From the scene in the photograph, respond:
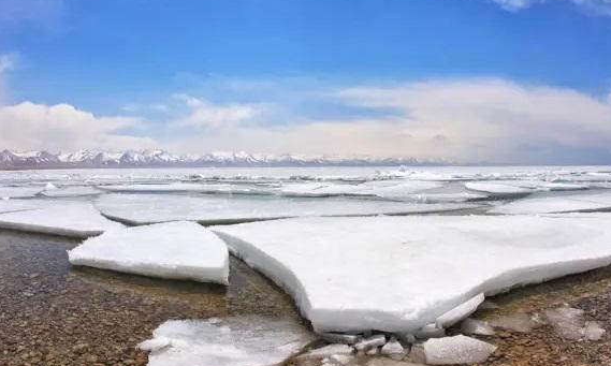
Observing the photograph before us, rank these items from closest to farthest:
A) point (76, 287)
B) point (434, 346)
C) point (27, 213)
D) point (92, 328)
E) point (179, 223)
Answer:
point (434, 346), point (92, 328), point (76, 287), point (179, 223), point (27, 213)

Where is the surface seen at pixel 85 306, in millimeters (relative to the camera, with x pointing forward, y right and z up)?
(5368, -2422, -1360)

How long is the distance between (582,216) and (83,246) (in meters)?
9.51

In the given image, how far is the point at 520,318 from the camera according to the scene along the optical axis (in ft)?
15.9

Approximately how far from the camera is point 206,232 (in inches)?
322

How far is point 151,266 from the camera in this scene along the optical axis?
6404mm

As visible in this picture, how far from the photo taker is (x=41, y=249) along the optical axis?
857 cm

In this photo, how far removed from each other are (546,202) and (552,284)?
9033 mm

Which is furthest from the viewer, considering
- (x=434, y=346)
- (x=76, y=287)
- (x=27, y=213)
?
(x=27, y=213)

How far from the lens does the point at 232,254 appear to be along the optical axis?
25.6 ft

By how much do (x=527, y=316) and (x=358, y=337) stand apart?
6.53ft

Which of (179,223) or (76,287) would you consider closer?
(76,287)

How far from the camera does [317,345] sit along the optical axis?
13.5ft

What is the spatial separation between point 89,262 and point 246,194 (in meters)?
12.4

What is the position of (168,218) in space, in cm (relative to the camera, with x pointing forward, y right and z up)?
(1106, -312, -81)

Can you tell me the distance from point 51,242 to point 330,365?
7.50 m

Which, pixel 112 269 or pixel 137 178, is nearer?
pixel 112 269

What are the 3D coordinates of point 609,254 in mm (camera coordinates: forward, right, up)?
(6670, 4257, -1008)

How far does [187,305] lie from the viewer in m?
5.48

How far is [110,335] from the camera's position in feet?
14.7

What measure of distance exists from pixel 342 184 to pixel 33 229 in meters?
18.9

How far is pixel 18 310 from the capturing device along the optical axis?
17.0ft

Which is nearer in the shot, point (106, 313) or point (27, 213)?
point (106, 313)
